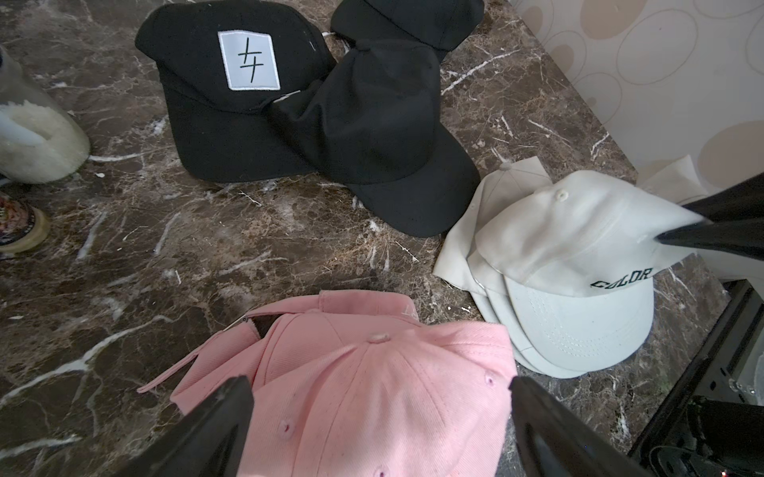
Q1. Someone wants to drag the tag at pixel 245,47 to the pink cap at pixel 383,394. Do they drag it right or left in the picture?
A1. right

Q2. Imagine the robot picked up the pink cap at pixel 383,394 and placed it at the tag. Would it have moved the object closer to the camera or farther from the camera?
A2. farther

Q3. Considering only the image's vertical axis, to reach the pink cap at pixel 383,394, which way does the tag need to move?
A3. down

